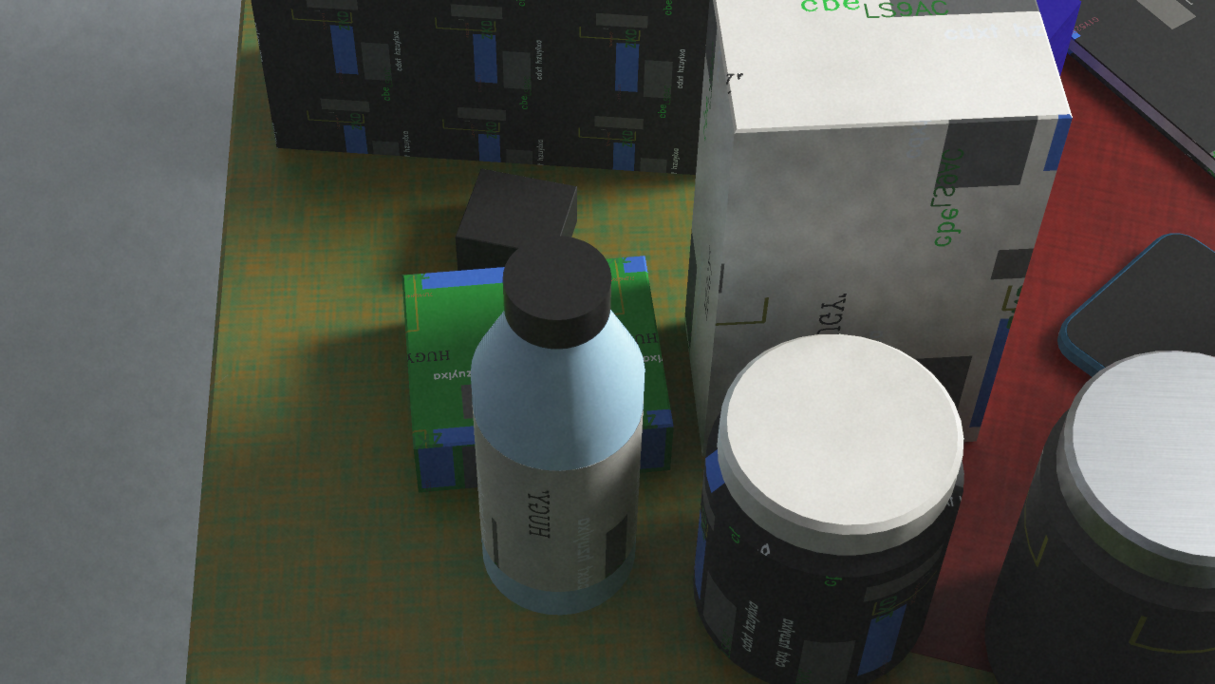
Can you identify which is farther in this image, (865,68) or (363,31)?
(363,31)

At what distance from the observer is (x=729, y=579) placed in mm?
578

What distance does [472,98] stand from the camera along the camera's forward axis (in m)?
0.720

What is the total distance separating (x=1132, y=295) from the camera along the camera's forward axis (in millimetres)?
701

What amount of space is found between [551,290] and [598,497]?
0.080 metres

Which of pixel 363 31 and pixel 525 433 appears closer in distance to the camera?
pixel 525 433

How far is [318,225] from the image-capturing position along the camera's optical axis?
727 mm

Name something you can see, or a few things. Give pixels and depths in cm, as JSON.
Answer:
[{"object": "bottle", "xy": [558, 431], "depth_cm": 54.7}, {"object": "jar", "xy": [826, 510], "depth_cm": 53.8}]

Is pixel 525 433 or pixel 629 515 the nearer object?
pixel 525 433

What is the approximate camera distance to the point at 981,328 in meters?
0.618

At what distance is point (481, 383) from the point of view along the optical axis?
0.555 meters

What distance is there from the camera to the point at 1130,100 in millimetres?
772

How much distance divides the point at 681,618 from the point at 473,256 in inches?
6.37

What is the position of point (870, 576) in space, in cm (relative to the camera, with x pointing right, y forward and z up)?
(7.5, 54.9, -6.7)

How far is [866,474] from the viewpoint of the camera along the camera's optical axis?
0.545 metres

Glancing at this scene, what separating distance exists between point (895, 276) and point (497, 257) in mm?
169

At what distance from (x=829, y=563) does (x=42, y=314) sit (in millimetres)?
1104

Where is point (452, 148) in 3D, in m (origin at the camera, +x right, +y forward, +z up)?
(-0.060, 0.743, 0.075)
